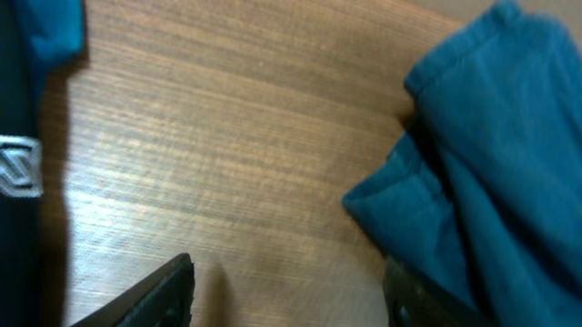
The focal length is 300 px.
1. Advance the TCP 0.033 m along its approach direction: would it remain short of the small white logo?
No
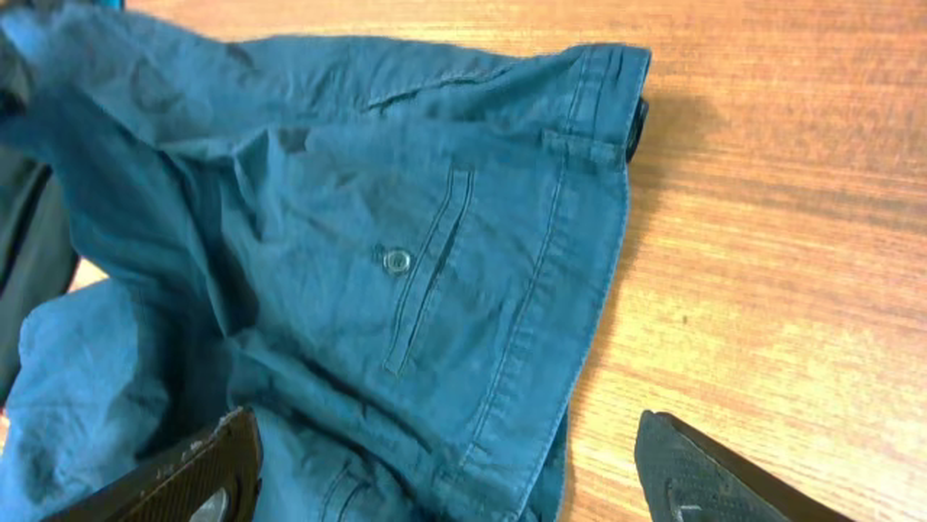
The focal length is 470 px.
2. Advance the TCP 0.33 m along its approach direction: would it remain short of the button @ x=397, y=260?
No
